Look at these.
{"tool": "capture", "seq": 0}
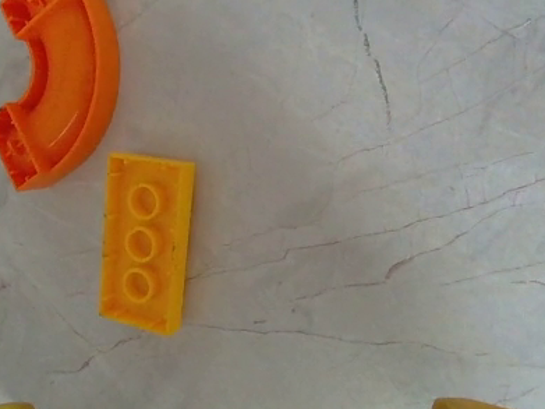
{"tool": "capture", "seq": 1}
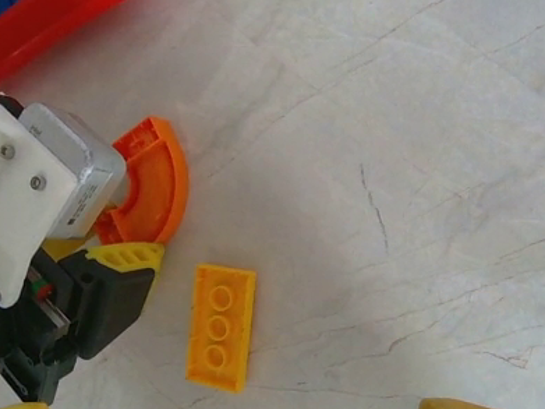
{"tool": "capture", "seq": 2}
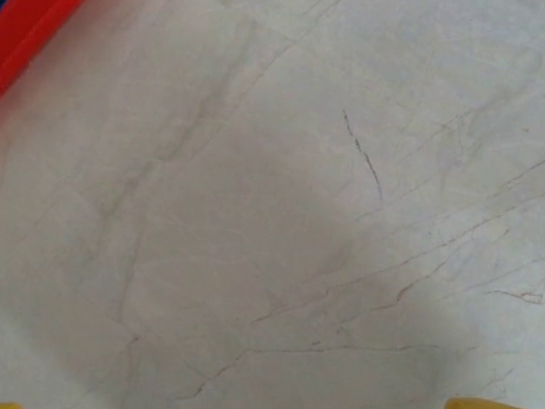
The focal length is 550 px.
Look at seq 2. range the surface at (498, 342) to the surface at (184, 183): 18 centimeters.
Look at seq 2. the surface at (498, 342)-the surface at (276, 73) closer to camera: The surface at (498, 342).
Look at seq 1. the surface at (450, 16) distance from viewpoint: 26 centimeters.
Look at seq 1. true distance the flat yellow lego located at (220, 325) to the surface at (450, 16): 19 centimeters.
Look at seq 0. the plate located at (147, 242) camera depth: 20 centimeters.
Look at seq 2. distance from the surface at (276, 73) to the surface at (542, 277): 15 centimeters.
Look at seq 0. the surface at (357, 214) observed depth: 18 centimeters.
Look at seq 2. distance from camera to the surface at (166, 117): 31 centimeters.
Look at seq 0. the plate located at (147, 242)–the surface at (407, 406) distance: 11 centimeters.
